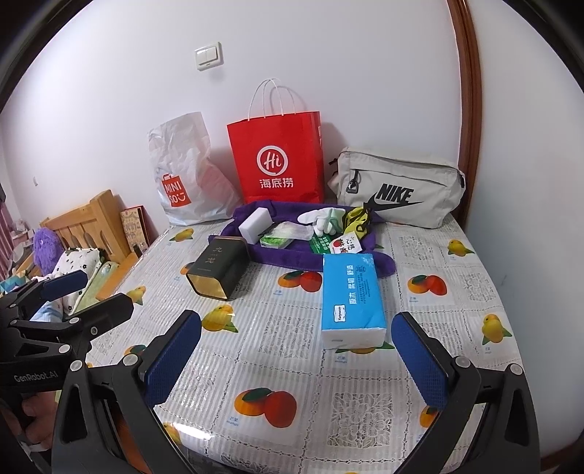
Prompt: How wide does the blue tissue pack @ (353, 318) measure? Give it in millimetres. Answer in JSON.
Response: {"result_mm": 84}

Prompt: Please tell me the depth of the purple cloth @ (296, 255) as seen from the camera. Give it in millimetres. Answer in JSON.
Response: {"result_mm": 436}

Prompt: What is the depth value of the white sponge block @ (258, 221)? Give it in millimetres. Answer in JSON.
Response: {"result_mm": 512}

